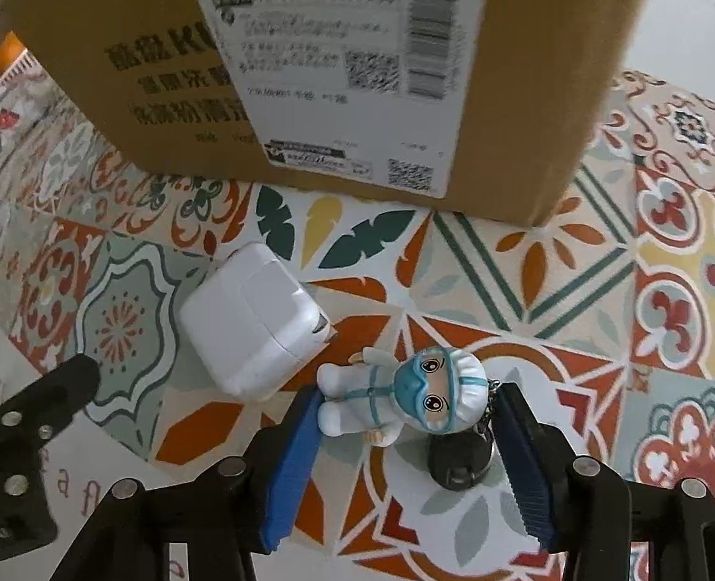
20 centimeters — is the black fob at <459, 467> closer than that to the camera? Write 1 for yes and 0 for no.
1

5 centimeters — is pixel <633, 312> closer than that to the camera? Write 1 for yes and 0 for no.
0

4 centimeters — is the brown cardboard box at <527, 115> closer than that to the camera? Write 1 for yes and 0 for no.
0

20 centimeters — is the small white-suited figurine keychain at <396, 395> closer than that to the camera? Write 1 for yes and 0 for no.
1

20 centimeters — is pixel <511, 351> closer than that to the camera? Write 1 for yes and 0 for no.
1

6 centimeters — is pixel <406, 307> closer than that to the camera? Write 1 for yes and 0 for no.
0

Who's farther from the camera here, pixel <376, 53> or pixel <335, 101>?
Pixel <335, 101>.

